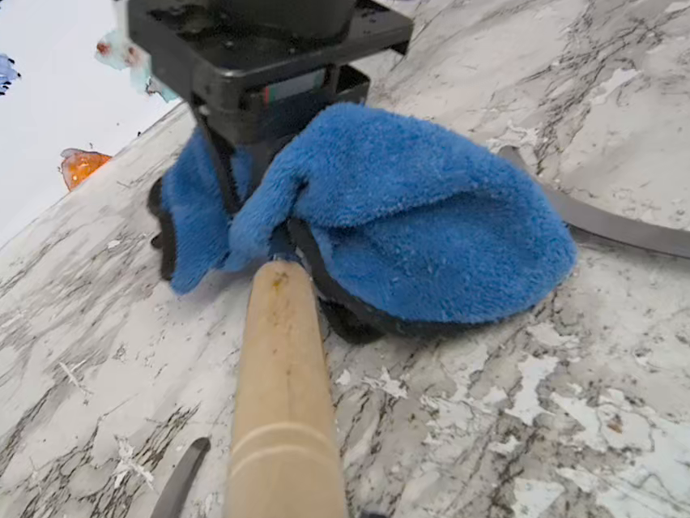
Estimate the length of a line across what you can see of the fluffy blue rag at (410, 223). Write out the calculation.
Actual size ≈ 17.1 cm
Edges: (162, 179), (575, 253)
Size in the image = √((575 - 162)² + (253 - 179)²) = 420 px
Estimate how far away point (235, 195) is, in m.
0.237
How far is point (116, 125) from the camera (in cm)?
57.5
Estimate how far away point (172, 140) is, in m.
0.495
